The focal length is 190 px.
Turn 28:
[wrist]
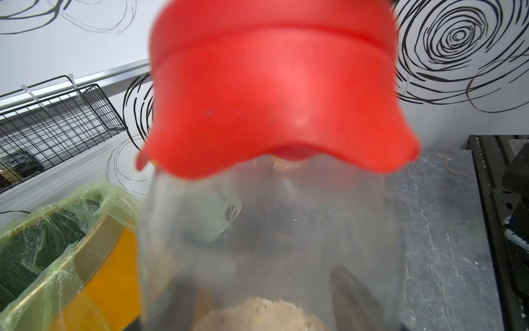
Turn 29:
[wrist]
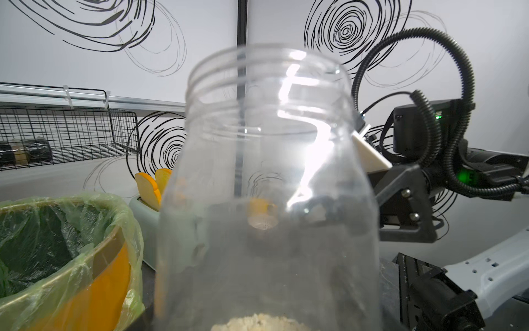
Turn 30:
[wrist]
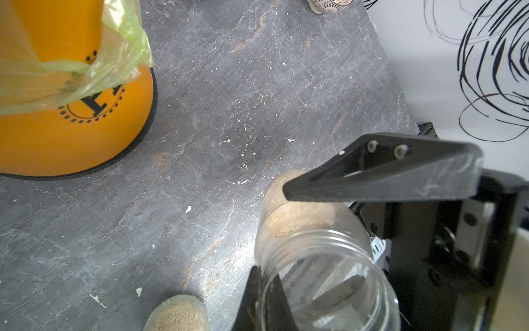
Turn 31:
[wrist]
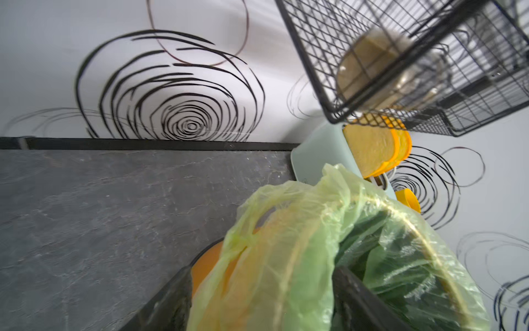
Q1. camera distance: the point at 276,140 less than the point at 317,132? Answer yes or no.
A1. no

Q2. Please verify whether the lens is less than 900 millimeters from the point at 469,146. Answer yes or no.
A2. yes

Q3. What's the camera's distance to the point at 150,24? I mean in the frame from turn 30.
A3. 294 millimeters, roughly.

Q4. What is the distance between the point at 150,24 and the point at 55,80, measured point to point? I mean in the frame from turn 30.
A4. I get 266 millimeters.

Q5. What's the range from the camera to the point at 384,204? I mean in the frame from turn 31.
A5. 173 millimeters.

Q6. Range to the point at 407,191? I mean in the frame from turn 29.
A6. Maybe 169 millimeters.

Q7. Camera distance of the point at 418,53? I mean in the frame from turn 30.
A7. Its depth is about 514 millimeters.

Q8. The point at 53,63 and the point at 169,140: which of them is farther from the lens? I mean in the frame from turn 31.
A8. The point at 169,140.

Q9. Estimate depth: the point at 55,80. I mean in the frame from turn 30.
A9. Around 99 millimeters.

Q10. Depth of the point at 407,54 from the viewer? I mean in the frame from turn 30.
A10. The point at 407,54 sits about 532 millimeters away.

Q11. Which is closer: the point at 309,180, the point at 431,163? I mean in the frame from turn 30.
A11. That's the point at 431,163.

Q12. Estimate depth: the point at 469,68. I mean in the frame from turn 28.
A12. It's about 435 millimeters away.

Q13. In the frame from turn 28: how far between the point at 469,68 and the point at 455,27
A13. 96 millimeters

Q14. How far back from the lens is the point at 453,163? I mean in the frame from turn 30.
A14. It's about 75 millimeters away.

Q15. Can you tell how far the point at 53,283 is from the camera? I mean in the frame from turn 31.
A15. Estimated at 224 millimeters.

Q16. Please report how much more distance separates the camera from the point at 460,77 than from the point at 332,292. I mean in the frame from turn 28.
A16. The point at 460,77 is farther by 178 millimeters.

